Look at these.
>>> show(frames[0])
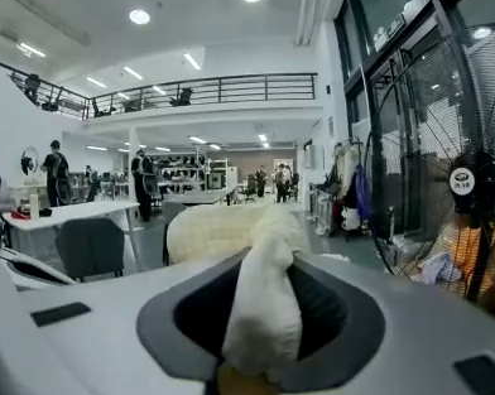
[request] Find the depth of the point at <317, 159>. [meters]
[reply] 4.97 m.
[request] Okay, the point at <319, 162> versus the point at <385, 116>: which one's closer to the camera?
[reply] The point at <385, 116>.
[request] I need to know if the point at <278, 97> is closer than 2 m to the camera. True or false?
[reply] False.
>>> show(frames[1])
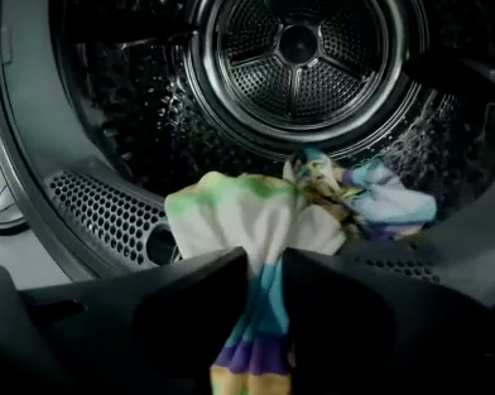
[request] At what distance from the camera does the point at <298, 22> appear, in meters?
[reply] 0.32 m.
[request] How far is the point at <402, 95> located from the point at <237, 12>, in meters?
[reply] 0.44 m.
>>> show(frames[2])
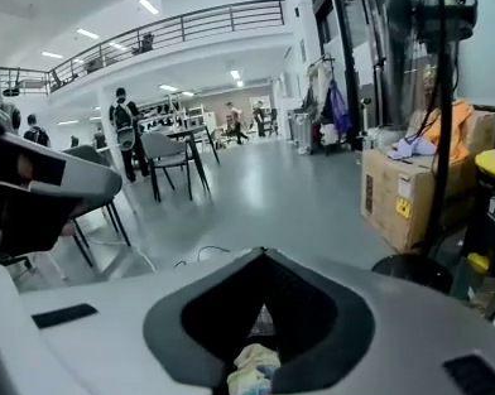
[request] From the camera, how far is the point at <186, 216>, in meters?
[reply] 1.86 m.
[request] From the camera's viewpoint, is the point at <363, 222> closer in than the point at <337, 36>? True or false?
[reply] True.
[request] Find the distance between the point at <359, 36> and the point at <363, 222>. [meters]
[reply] 2.51 m.
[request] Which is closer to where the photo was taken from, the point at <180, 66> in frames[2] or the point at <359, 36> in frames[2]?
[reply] The point at <359, 36> in frames[2].
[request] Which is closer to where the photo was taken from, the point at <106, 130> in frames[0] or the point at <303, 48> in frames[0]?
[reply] The point at <303, 48> in frames[0].
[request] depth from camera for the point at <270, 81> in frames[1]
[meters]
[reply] 0.41 m.
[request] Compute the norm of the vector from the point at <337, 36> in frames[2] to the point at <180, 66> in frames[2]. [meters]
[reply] 4.08 m.
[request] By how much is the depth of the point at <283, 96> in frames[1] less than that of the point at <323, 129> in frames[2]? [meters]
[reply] 2.29 m.
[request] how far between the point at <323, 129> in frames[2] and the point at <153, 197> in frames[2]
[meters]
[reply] 2.70 m.
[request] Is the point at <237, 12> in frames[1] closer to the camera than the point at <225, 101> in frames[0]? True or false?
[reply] True.
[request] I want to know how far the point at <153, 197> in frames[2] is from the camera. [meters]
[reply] 2.51 m.
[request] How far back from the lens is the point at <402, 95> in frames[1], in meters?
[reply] 0.31 m.
